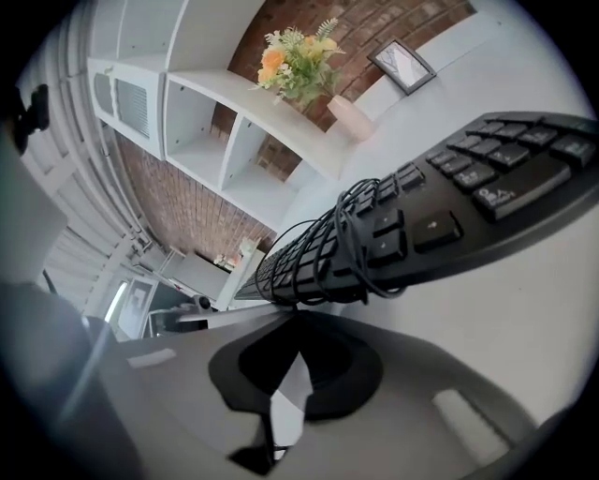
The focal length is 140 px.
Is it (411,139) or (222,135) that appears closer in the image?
(411,139)

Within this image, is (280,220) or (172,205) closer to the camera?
(280,220)

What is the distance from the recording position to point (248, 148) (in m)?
0.38

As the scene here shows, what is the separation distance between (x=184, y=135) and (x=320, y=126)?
18.79 inches

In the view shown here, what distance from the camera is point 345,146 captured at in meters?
0.37

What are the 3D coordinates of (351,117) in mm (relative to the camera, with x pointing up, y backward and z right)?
(276, -250, 114)

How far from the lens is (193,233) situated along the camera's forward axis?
1.50m

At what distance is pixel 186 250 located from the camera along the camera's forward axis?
7.120 ft

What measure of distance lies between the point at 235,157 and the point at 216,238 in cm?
129.1

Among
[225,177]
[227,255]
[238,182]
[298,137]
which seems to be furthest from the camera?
[227,255]

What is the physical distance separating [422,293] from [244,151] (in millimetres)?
484

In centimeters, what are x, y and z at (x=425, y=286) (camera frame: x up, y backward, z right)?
(-3.2, -7.8, 8.7)

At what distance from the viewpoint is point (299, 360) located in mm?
129

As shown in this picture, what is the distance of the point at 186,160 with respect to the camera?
357 millimetres

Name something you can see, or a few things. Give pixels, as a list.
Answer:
- keyboard (441,212)

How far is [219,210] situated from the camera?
0.99 meters

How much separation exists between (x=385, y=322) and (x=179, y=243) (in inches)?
112.39

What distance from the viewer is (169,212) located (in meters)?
1.25
